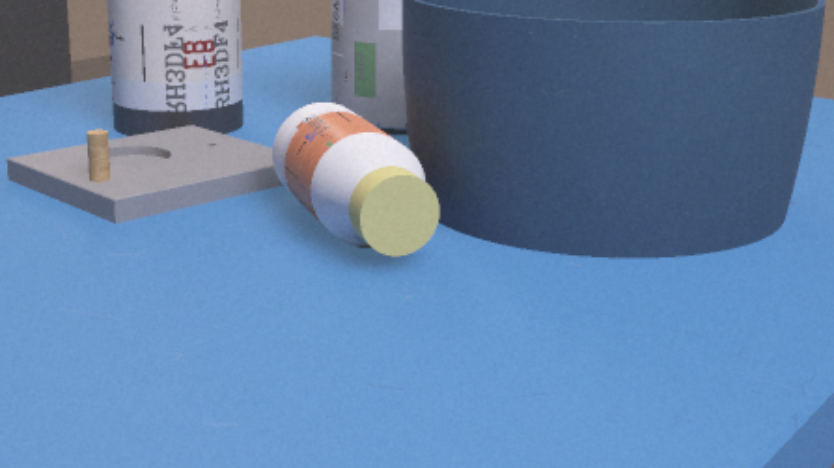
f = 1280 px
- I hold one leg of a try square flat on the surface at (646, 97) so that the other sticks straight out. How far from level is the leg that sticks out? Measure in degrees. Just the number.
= 3
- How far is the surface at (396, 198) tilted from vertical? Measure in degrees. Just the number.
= 0
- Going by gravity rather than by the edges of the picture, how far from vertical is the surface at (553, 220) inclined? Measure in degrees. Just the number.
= 8
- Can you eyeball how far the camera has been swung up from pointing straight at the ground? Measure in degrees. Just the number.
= 72
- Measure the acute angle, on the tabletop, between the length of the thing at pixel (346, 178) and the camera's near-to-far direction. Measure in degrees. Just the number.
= 21
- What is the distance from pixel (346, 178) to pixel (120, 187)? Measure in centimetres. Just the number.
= 11.5
